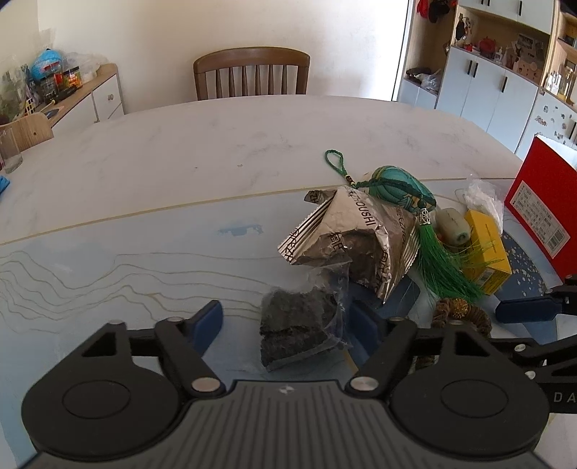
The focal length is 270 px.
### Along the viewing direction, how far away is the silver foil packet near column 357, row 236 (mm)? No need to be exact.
161 millimeters.

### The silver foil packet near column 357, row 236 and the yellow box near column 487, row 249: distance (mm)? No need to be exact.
119 millimeters.

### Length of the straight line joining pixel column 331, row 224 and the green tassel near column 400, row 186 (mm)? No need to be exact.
67 millimeters.

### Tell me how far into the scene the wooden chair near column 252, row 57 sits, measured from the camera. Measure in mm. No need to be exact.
864 millimeters.

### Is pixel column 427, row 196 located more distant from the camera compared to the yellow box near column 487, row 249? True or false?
True.

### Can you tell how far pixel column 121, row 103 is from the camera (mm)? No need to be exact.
857 millimeters.

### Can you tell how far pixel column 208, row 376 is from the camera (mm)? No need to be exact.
64 millimeters.

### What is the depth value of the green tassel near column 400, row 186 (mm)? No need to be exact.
185 millimeters.

